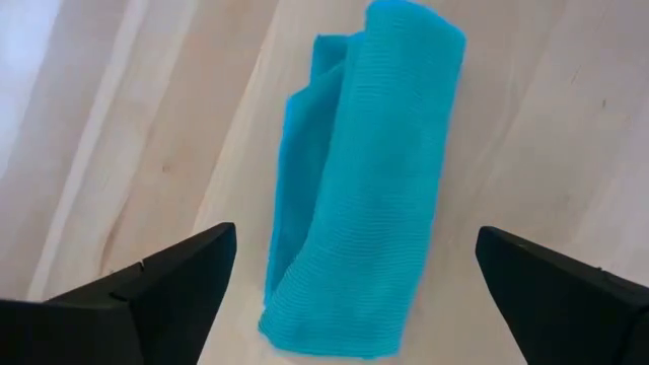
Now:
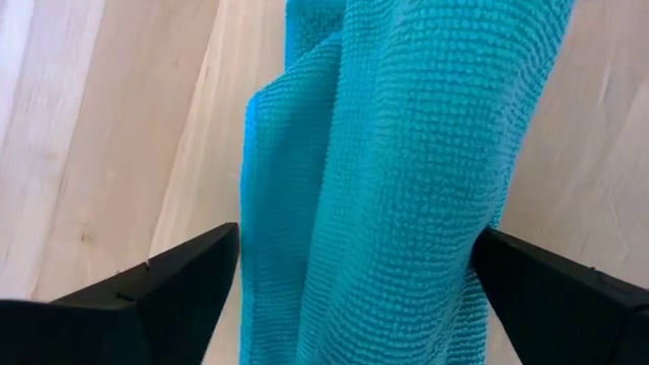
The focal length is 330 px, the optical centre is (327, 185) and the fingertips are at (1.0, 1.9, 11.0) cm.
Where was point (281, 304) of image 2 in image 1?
[296, 233]
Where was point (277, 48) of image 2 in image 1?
[305, 66]
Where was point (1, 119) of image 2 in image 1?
[114, 81]
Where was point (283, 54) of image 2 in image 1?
[309, 72]
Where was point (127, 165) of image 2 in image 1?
[200, 123]
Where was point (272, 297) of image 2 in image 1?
[291, 229]
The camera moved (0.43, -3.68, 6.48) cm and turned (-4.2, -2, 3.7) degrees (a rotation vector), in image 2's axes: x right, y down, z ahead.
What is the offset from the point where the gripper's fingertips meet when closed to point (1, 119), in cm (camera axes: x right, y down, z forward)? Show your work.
Match in image 1: (114, 81)
Lens distortion: small
Corrected for the turn = (114, 81) rotated by (4.2, 2, -3.7) degrees = (118, 70)
Parallax in x = 118 - 1 = 117 px
Pixels from centre = 118 - 327 = -209 px
Depth = (focal length · move right - pixels from centre · move ahead) / parallax = (330 · 0.43 - (-209) · 6.48) / 117 = (141.9 - (-1354.32)) / 117 = 1496.22 / 117 = 12.8 cm
Right of the camera ≈ -12.8 cm
Down from the camera ≈ -2.6 cm
From the fingertips = (right, down, depth) - fingertips = (-12.8, -2.6, 12.8) - (1.0, 1.9, 11.0) = (-13.8, -4.5, 1.8) cm
Between the fingers? no
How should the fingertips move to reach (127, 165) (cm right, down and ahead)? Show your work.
Match in image 1: (200, 123)
Lens distortion: small
Corrected for the turn = (200, 123) rotated by (4.2, 2, -3.7) degrees = (207, 107)
Parallax in x = 207 - 127 = 80 px
Pixels from centre = 207 - 327 = -120 px
Depth = (focal length · move right - pixels from centre · move ahead) / parallax = (330 · 0.43 - (-120) · 6.48) / 80 = (141.9 - (-777.6)) / 80 = 919.5 / 80 = 11.5 cm
Right of the camera = (x - centre x) · depth / focal length = (127 - 327) · 11.5 / 330 = -7.0 cm
Down from the camera = (y - centre y) · depth / focal length = (165 - 185) · 11.5 / 330 = -0.7 cm
From the fingertips = (right, down, depth) - fingertips = (-7.0, -0.7, 11.5) - (1.0, 1.9, 11.0) = (-8.0, -2.6, 0.5) cm
Between the fingers? no
